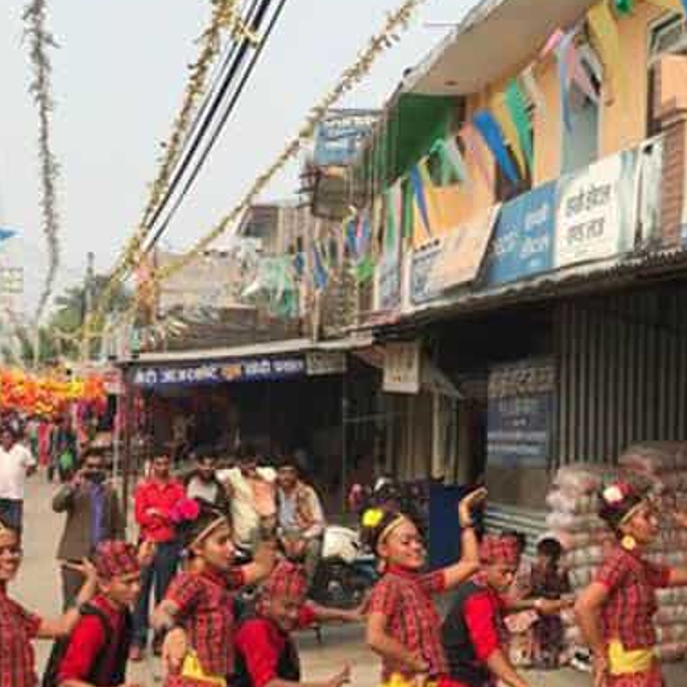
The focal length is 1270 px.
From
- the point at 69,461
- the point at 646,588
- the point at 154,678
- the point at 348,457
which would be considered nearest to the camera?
the point at 646,588

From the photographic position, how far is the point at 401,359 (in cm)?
1398

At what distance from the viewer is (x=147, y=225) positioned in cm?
1798

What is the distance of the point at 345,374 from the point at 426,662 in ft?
40.4

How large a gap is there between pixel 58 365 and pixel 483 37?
1289 inches

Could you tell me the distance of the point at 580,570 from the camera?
9.67 metres

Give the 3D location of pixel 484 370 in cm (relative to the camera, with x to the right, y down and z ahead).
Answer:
(150, 29, 1353)

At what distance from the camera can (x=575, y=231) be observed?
10843mm

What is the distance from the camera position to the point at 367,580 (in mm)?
11615

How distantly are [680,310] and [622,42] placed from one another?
3553 mm

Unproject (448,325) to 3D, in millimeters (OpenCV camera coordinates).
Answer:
(1091, -187, 13256)

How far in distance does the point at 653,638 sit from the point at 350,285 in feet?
43.2

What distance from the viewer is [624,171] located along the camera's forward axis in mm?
10151

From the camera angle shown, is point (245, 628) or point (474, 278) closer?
point (245, 628)

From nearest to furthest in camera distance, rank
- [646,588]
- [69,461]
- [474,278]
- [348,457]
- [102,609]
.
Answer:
1. [102,609]
2. [646,588]
3. [474,278]
4. [348,457]
5. [69,461]

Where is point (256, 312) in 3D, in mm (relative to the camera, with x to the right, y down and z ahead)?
(-1948, -686, 28493)

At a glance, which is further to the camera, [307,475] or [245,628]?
[307,475]

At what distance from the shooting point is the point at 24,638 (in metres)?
4.75

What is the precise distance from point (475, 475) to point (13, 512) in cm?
526

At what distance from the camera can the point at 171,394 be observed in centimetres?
2617

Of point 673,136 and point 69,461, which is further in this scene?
point 69,461

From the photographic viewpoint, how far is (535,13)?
13.9m

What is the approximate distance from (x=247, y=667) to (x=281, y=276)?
1776 centimetres
